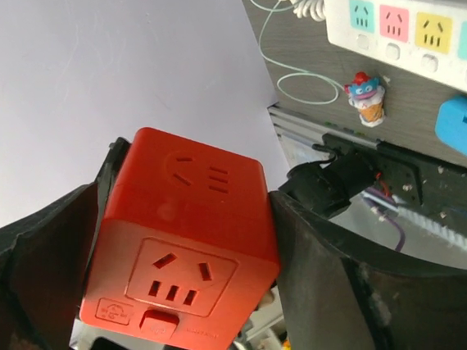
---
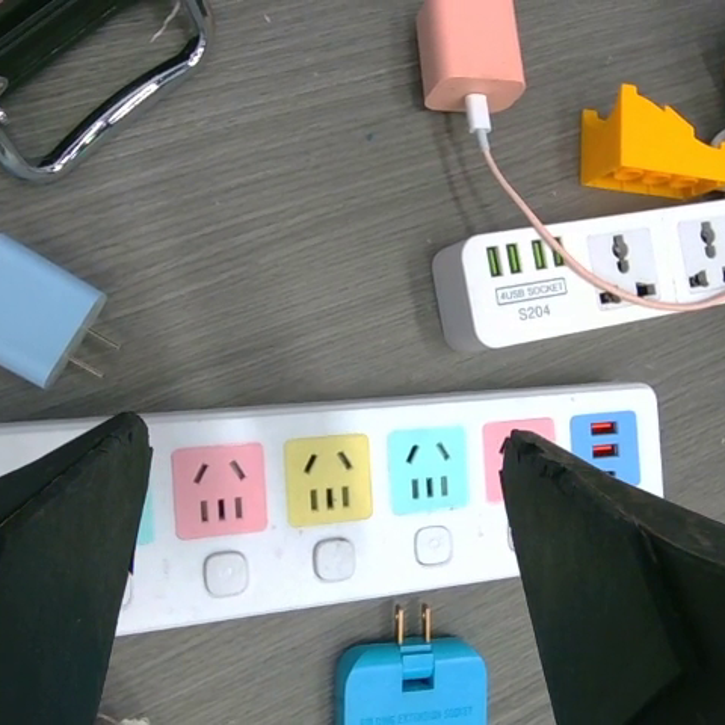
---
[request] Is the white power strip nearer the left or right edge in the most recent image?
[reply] Right
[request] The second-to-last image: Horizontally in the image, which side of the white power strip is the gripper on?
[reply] Left
